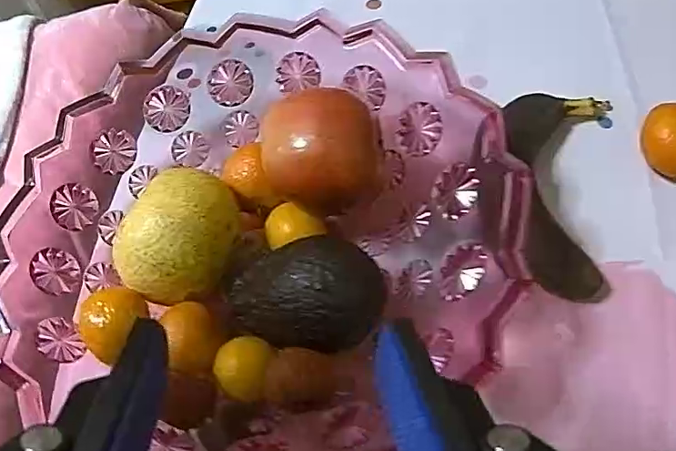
If the photo were cut vertically halfway between the blackened banana and the dark avocado, would the dark avocado be on the left or right piece?
=> Left.
If a box is put right beside the red apple on its left-hand side in the picture, is it horizontally closer to the yellow round fruit at 176,234 than the red apple is?
=> Yes.
If a tape measure were stretched from the dark avocado to the blackened banana, which way would it unroll in the image, left or right?
=> Right.
In the camera's image, would moving the yellow round fruit at 176,234 straight to the left head it toward the red apple?
=> No.
On a centred gripper, which side is a bumper pad against the pink scalloped plate at 53,217 least needed, left or right?
=> Right.
